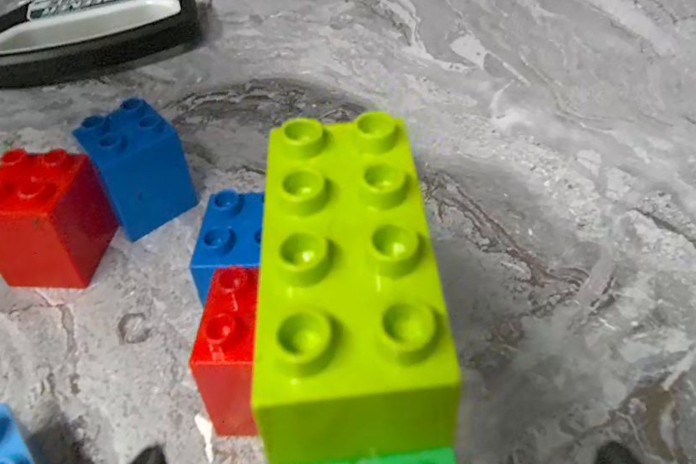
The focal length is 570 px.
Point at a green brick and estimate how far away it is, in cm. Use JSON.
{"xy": [356, 374], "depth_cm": 8.6}
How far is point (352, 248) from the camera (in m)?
0.105
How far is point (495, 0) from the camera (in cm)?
39.3
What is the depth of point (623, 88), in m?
0.314
